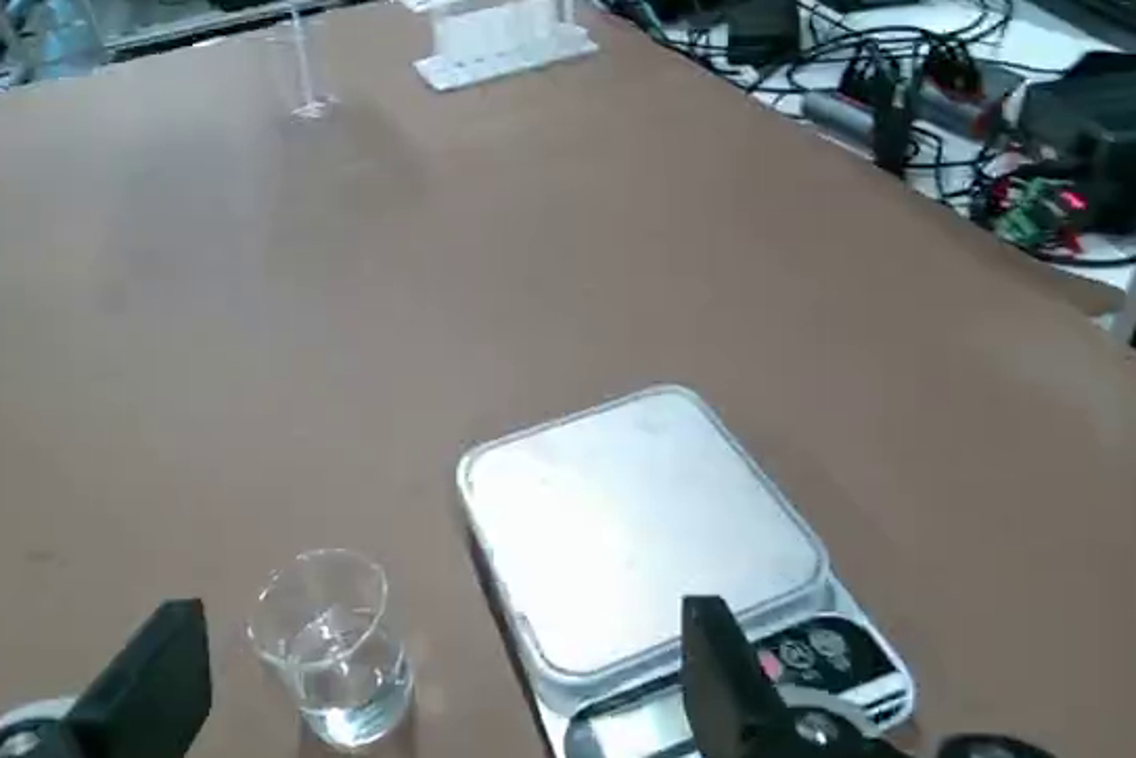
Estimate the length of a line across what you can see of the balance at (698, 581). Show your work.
Physical size ≈ 14.6 cm
Edges: (516, 650), (814, 538)
Apparent size = √((814 - 516)² + (650 - 538)²) = 318 px
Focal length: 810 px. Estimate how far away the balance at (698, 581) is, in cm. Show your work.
Depth = focal length × physical size / apparent size = 810 × 14.6 / 318 = 37.2 cm
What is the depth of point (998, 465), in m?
0.434
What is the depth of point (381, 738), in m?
0.357
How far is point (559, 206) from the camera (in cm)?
72.0
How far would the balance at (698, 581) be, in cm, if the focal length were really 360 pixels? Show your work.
Depth = focal length × physical size / apparent size = 360 × 14.6 / 318 = 16.5 cm
